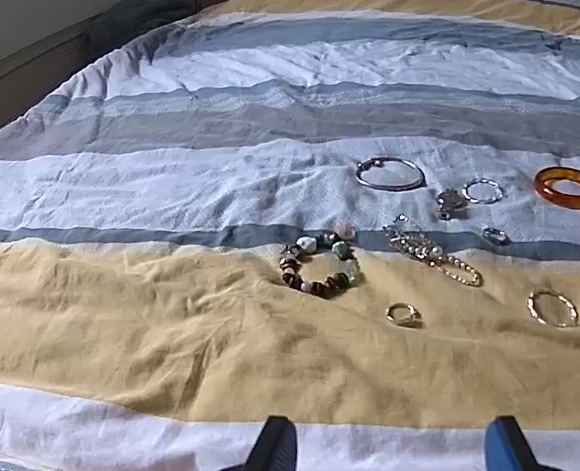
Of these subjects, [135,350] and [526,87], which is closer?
[135,350]

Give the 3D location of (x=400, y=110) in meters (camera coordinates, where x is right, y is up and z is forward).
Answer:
(0.145, 0.175, 0.624)

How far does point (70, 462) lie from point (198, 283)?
0.557 ft

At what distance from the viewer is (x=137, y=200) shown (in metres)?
0.496

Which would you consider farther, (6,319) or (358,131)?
(358,131)

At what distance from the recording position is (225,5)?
1.502 meters

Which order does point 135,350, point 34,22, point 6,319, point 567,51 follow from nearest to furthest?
point 135,350 < point 6,319 < point 567,51 < point 34,22

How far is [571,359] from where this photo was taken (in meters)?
0.253

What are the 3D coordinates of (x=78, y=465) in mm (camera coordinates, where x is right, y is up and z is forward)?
(-138, -132, 247)

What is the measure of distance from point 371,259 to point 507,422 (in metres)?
0.269

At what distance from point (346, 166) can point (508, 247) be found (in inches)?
7.94

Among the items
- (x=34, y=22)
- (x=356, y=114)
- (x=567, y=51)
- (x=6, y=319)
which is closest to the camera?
(x=6, y=319)

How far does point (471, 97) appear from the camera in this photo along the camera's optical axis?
26.43 inches

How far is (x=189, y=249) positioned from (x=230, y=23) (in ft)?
3.909

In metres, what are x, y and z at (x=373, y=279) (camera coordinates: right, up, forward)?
(0.062, -0.033, 0.348)

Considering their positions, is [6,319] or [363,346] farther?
[6,319]

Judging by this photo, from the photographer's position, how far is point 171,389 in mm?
290

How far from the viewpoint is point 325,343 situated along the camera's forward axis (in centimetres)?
29.8

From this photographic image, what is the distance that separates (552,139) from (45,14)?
72.78 inches

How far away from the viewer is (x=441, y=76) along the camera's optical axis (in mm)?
782

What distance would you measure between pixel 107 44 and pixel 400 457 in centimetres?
201.0

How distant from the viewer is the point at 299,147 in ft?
1.774

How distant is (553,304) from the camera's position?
304 mm
